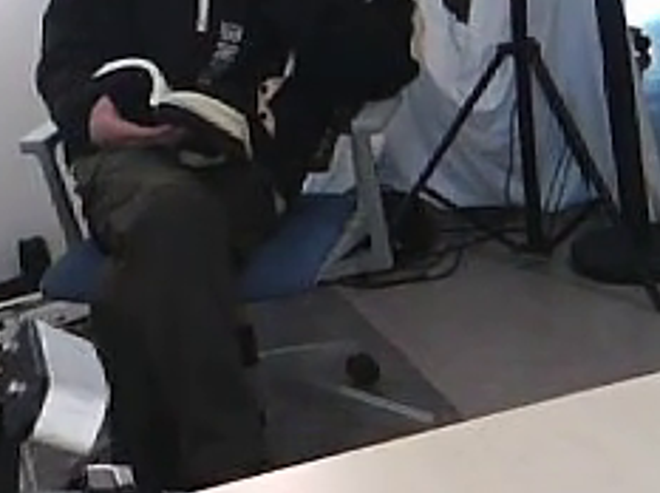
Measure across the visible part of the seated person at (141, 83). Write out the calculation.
Actual span ≈ 51.0 cm
Edge pixels: (40, 44), (326, 154)
Span in pixels = √((326 - 40)² + (154 - 44)²) = 306 px
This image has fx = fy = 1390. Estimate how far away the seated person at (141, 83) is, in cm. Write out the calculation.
Depth = focal length × actual span / span in pixels = 1390 × 51.0 / 306 = 231.7 cm
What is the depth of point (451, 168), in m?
3.455
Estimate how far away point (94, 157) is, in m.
2.207
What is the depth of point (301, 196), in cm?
242.4
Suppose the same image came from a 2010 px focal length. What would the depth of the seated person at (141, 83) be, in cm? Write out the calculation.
Depth = focal length × actual span / span in pixels = 2010 × 51.0 / 306 = 335.0 cm
